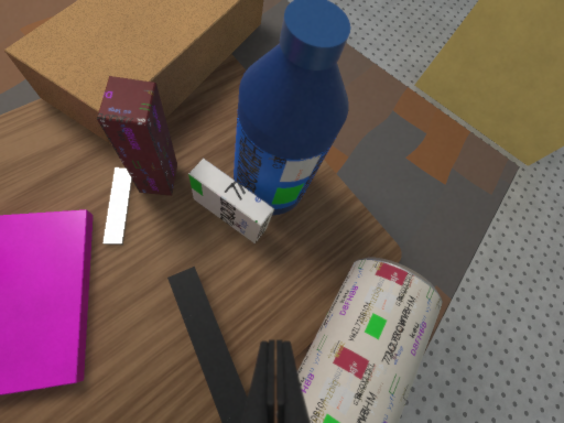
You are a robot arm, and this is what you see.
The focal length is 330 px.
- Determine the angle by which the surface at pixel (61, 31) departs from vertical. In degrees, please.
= 90
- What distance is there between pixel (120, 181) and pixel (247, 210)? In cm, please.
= 11.5
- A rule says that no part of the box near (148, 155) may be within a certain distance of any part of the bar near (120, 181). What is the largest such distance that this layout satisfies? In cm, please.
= 0.7
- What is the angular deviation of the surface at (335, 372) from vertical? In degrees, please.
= 52
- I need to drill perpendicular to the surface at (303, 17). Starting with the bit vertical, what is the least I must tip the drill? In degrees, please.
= 0
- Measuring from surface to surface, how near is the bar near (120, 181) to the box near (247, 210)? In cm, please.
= 5.0
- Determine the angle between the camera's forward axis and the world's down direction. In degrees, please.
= 23
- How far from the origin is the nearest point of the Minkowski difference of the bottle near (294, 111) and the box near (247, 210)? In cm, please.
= 0.6
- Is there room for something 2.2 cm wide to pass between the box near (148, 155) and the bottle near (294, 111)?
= Yep
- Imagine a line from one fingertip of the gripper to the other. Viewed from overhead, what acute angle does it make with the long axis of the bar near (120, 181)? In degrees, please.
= 88
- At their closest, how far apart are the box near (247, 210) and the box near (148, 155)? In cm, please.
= 1.8
